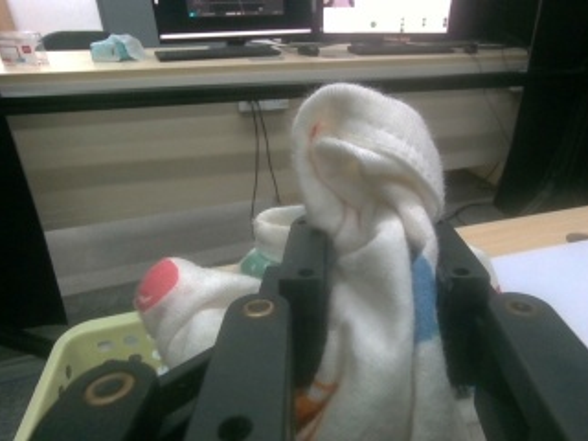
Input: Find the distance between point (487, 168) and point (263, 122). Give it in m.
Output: 1.373 meters
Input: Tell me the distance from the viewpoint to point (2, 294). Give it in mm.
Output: 1122 millimeters
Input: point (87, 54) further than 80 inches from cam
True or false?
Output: false
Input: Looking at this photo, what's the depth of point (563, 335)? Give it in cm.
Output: 6.2 centimeters
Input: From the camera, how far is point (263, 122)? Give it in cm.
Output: 138.4 centimeters
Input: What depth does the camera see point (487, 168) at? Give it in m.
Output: 2.104 meters
